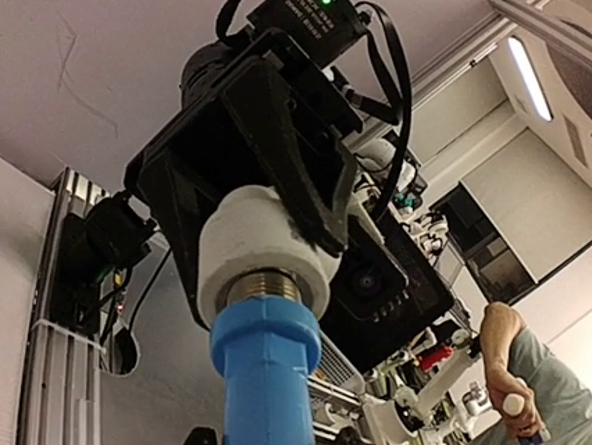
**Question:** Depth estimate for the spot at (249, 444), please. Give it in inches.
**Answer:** About 3.1 inches.

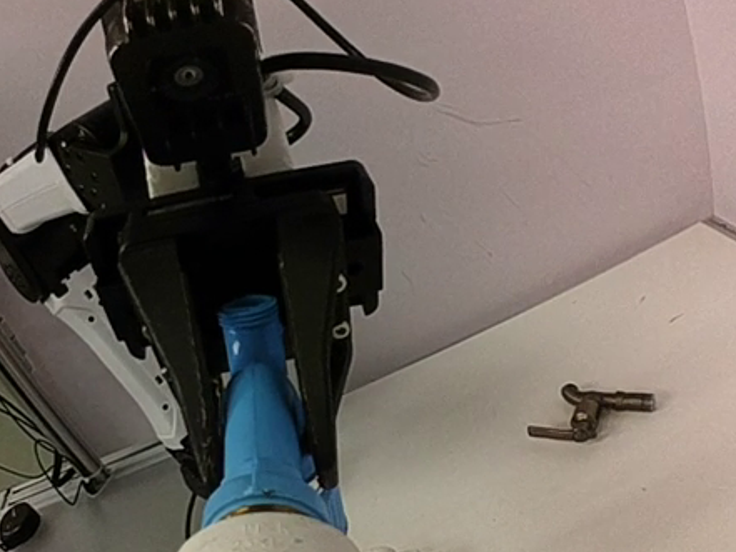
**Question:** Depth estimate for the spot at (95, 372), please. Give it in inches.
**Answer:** About 27.9 inches.

